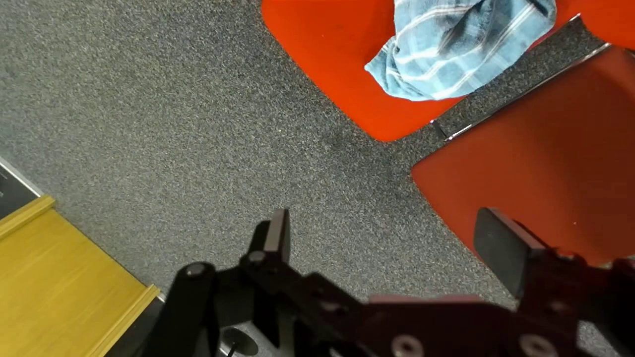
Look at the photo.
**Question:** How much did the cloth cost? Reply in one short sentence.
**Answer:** I can't tell its price from a photo.

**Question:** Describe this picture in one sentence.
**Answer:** A gripper is held above a speckled grey floor, with red seats, a blue checked cloth lying on one of them, and a yellow wooden surface in the lower left corner.

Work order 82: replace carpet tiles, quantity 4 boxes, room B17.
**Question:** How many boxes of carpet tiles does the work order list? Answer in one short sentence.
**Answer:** The work order lists 4 boxes.

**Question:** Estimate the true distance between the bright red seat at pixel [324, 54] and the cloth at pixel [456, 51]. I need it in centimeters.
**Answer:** Roughly 26 cm.

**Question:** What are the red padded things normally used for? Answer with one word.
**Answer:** Sitting

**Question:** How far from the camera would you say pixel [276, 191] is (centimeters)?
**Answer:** Roughly 158 cm.

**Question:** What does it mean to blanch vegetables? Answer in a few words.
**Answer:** Boil briefly, then chill in ice water

